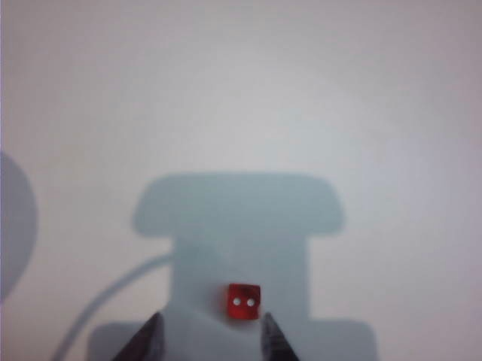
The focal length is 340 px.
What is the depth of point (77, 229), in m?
0.141
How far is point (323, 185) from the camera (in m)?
0.150
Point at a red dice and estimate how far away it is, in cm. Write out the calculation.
Pixel: (243, 296)
Edges: (228, 300), (260, 302)
Span in pixels = √((260 - 228)² + (302 - 300)²) = 32 px
Physical span ≈ 1.2 cm
Depth = focal length · physical span / span in pixels = 340 · 1.2 / 32 = 12.8 cm
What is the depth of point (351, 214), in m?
0.147
